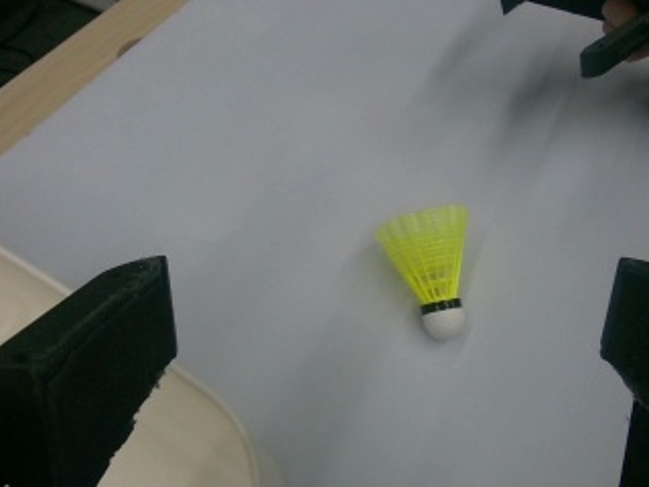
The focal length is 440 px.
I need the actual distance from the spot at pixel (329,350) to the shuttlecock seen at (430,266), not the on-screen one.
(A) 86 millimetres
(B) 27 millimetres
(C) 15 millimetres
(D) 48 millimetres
A
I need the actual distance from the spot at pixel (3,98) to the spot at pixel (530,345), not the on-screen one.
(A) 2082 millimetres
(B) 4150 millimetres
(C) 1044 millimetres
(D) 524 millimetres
D
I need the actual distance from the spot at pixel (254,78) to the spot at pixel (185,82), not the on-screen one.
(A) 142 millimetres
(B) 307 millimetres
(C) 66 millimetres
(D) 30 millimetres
C
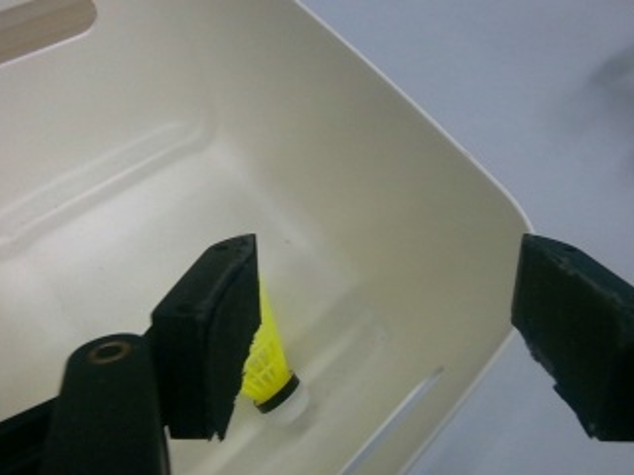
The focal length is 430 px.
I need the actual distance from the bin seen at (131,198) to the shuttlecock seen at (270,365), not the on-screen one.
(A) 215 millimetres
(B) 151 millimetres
B
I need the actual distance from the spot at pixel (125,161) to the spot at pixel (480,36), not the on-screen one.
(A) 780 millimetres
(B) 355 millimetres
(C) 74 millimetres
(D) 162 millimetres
B
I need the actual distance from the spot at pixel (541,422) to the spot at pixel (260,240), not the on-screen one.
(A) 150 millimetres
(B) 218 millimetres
B
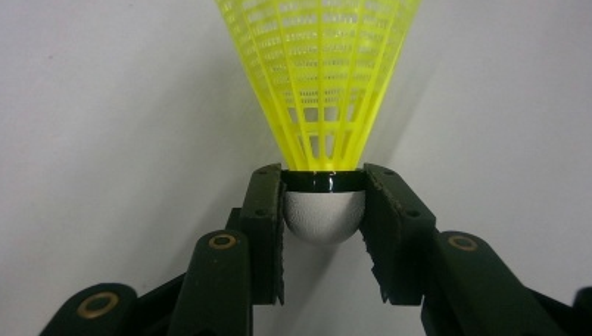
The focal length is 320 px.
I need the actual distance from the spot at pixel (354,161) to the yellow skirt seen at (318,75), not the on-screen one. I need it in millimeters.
27 millimetres
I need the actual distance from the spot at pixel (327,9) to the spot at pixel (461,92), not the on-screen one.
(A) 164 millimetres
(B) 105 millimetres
B
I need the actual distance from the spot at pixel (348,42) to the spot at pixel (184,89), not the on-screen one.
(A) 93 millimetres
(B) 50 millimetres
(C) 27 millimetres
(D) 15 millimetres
A
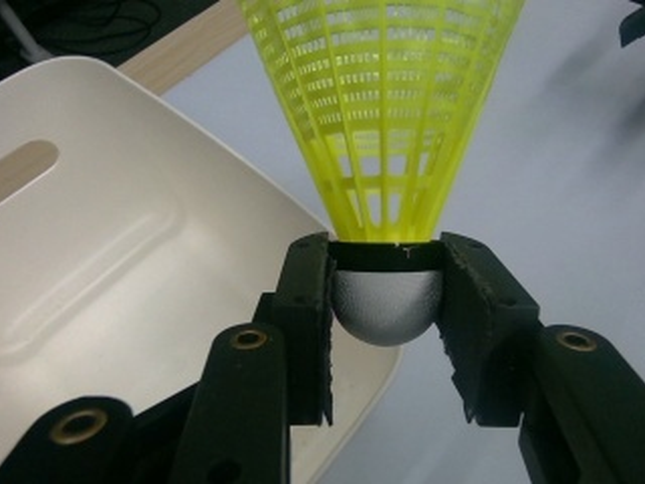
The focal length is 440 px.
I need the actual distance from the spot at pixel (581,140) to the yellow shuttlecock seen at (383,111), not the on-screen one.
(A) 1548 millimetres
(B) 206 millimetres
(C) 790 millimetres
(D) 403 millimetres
D
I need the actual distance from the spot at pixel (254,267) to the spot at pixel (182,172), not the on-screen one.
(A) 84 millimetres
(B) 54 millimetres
A
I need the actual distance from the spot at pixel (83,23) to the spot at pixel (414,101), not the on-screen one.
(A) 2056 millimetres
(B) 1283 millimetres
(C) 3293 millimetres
A
